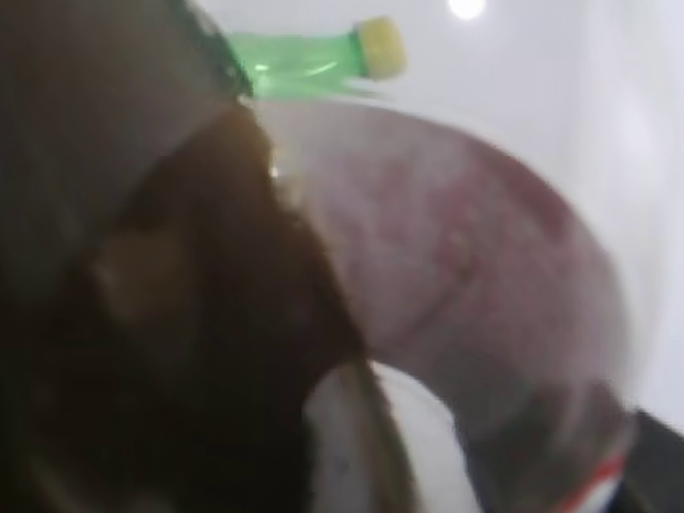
Could you estimate how far the spot at (x=599, y=18) is from the camera? About 15.4 inches.
How far from the camera would you say the spot at (x=585, y=44) is? About 15.4 inches.
How far would I have to move to get from the spot at (x=677, y=56) to the spot at (x=674, y=300) in a straight line? About 4.7 inches.
